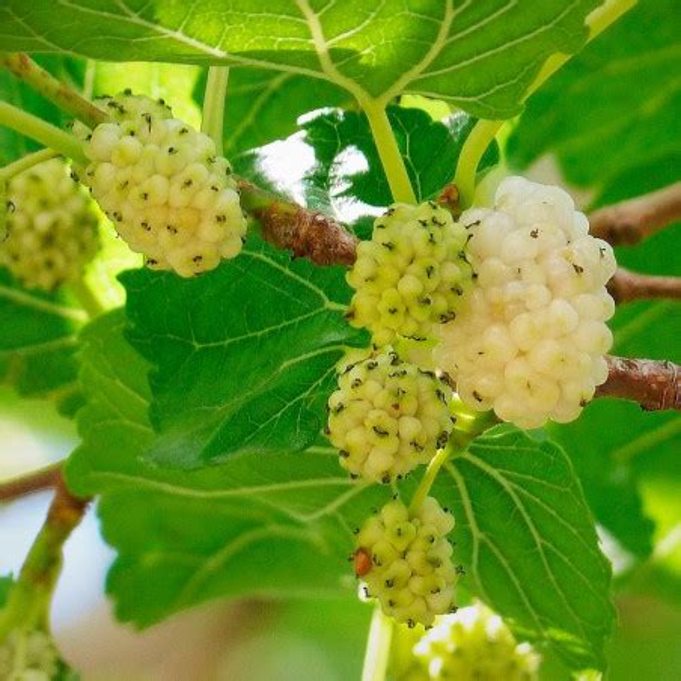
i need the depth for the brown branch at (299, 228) 235 mm
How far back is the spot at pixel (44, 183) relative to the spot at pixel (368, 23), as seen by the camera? 70 mm
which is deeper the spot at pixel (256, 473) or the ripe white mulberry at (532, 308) the spot at pixel (256, 473)
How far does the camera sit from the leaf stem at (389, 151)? 242 mm
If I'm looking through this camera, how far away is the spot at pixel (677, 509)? 355 mm
